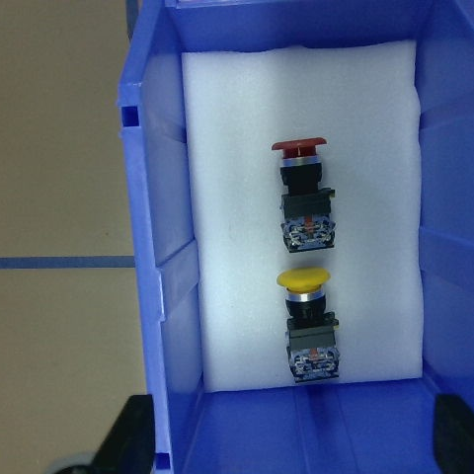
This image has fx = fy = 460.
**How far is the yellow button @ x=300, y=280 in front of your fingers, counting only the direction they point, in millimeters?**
170

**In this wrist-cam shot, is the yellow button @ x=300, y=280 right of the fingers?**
yep

